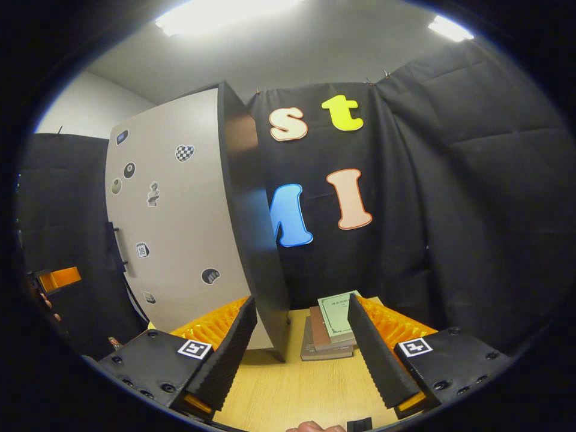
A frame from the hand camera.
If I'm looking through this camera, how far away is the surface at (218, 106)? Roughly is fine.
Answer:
I'd estimate 36 centimeters.
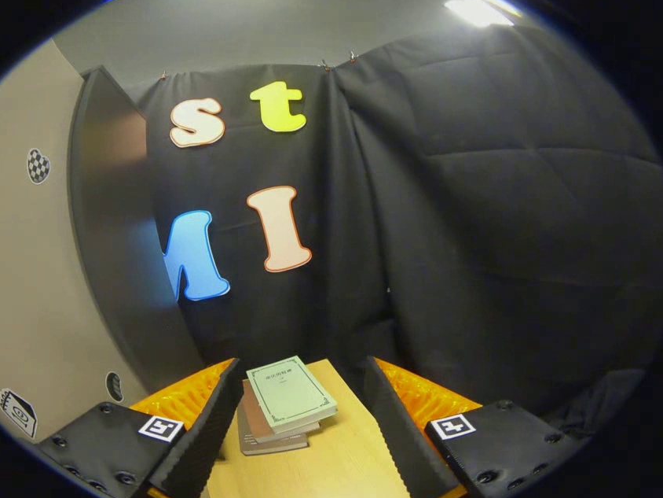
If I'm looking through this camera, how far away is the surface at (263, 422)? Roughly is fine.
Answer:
I'd estimate 45 centimeters.
